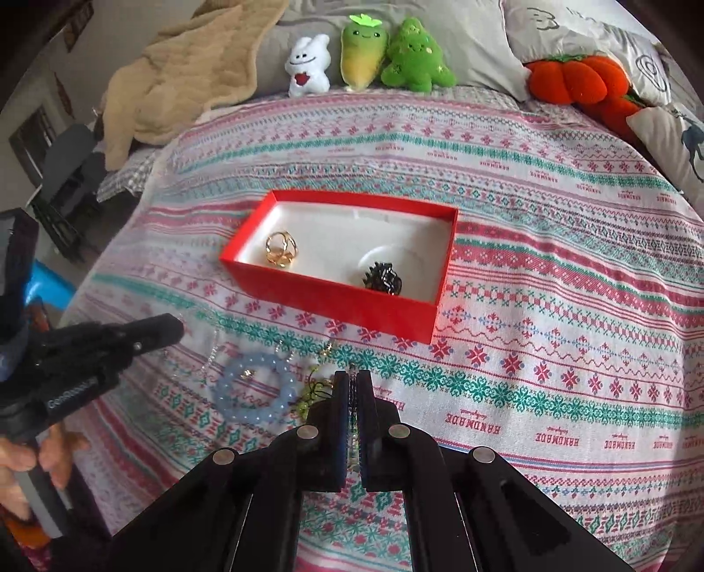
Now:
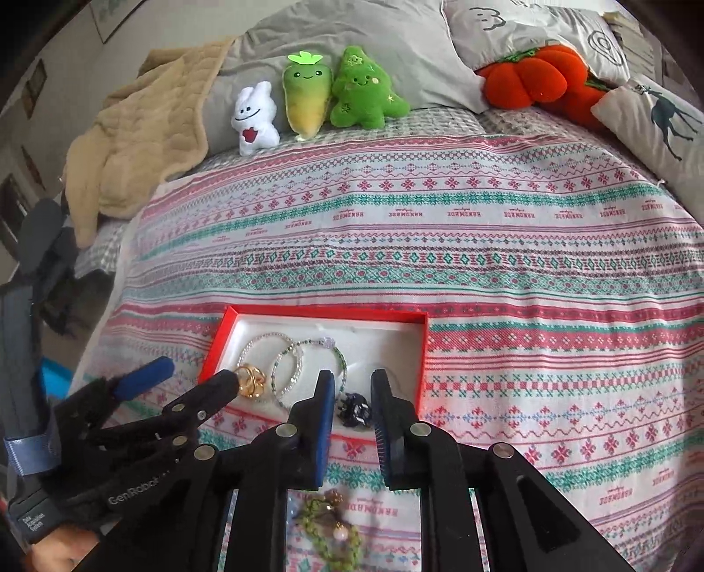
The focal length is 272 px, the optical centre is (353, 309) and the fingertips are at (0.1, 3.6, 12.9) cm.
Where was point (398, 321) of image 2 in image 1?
[430, 216]
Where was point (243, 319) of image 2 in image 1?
[280, 205]
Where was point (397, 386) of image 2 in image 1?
[422, 271]
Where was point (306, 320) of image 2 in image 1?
[344, 208]
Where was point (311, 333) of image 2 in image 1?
[346, 222]
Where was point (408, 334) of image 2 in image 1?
[438, 228]
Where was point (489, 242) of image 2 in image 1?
[514, 191]
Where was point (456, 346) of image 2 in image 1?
[477, 260]
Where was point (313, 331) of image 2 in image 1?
[348, 219]
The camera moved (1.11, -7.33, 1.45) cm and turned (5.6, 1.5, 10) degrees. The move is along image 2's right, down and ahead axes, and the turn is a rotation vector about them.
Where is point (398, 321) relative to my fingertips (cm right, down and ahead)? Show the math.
Match in image 1: (430, 216)
Lens distortion: too large to triangulate
Depth by eye ≈ 19.8 cm
Right of the camera = (x − centre x) × depth / focal length = (398 − 353) × 19.8 / 272 = 3.3 cm
Down from the camera = (y − centre y) × depth / focal length = (321 − 309) × 19.8 / 272 = 0.9 cm
Offset = (right, down, depth) − fingertips = (3.3, 0.9, 19.8) − (0.1, 3.6, 12.9) = (3.2, -2.7, 6.9) cm
Is that point where the fingertips would close? no
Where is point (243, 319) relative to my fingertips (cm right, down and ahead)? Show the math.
Match in image 1: (280, 205)
Lens distortion: too large to triangulate
Depth by eye ≈ 24.1 cm
Right of the camera ≈ -10.3 cm
Down from the camera ≈ 0.9 cm
Offset = (right, down, depth) − fingertips = (-10.3, 0.9, 24.1) − (0.1, 3.6, 12.9) = (-10.4, -2.7, 11.2) cm
Is that point where the fingertips would close? no
